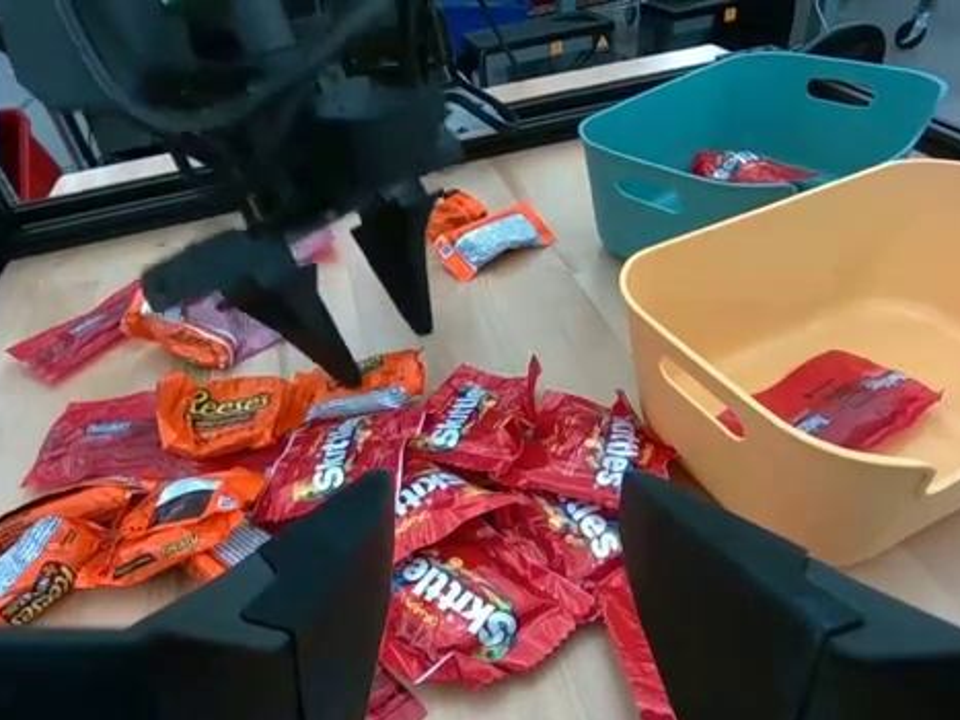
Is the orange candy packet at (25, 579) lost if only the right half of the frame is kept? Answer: Yes.
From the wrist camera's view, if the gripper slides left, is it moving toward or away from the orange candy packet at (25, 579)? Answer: Toward.
